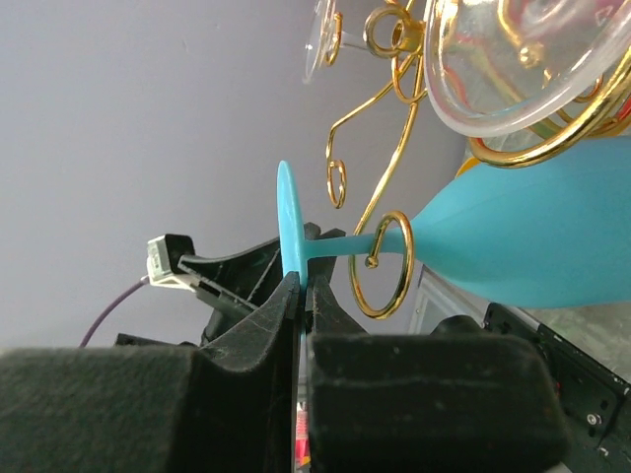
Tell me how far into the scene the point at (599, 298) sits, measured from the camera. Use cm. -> 16.3
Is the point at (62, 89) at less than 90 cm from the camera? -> yes
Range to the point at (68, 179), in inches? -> 21.8
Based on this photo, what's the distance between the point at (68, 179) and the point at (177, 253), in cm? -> 31.5
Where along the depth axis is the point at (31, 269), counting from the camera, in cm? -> 58.5
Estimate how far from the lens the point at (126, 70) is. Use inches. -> 20.6
